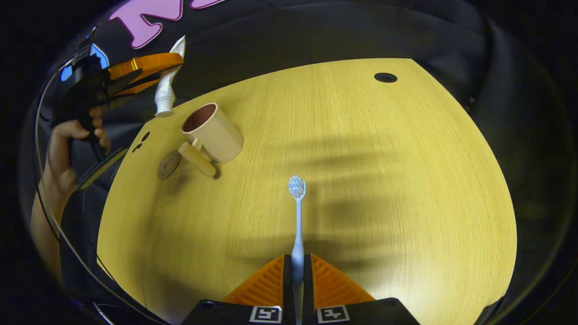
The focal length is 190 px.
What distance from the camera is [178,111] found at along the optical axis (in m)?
0.603

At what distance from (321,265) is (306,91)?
0.402 m

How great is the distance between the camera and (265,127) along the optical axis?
0.372 meters

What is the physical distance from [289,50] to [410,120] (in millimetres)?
362

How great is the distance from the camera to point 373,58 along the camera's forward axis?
16.76 inches

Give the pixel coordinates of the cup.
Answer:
[213,133]

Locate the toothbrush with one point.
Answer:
(297, 217)

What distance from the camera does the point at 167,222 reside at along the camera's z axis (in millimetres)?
310

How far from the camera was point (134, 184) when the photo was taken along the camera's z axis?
0.442m

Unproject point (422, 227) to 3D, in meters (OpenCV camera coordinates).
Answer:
(0.169, 0.090, 0.179)

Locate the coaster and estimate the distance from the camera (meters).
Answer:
(169,165), 0.412 meters

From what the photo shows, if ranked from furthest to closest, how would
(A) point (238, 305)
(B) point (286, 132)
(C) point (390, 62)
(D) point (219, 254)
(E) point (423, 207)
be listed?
(C) point (390, 62), (B) point (286, 132), (D) point (219, 254), (E) point (423, 207), (A) point (238, 305)

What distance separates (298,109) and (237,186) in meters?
0.214

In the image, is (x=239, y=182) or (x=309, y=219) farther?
(x=239, y=182)

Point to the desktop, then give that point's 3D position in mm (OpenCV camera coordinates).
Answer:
[387, 193], at (132, 46, 222)

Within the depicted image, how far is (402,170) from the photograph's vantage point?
0.233 metres

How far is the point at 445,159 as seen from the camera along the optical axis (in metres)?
0.216

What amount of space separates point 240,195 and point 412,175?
267 millimetres

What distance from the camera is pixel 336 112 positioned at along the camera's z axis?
13.29 inches

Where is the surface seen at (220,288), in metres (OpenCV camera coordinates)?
(-0.106, 0.211, 0.205)

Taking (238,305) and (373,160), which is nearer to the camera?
(238,305)

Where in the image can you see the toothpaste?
(166, 86)
